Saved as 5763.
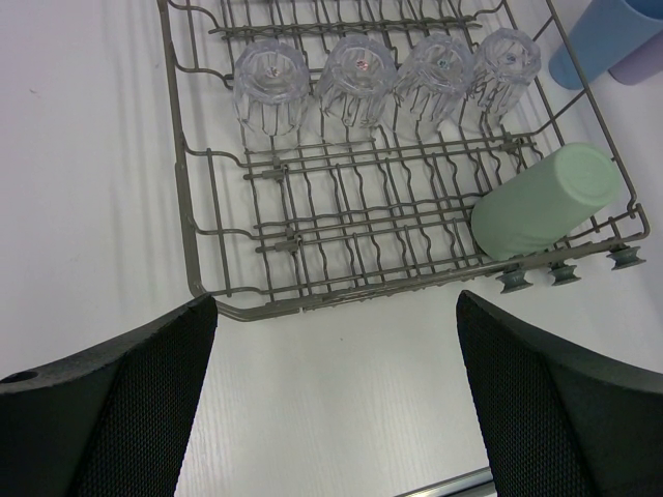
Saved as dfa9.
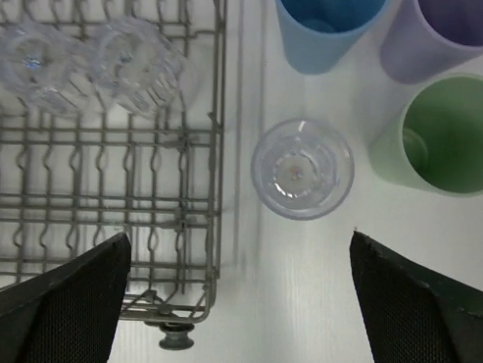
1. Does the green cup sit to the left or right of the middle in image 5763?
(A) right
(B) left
A
